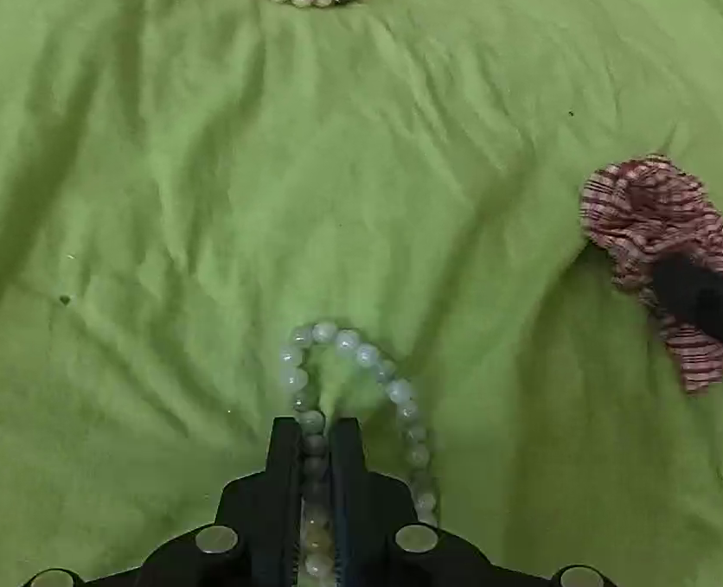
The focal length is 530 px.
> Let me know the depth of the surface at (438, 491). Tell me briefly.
About 12.1 cm.
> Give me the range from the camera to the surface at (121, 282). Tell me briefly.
11.5 cm, roughly.
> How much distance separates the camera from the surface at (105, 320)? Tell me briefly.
Its depth is about 11.1 cm.
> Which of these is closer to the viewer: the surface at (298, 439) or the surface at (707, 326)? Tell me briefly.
the surface at (298, 439)
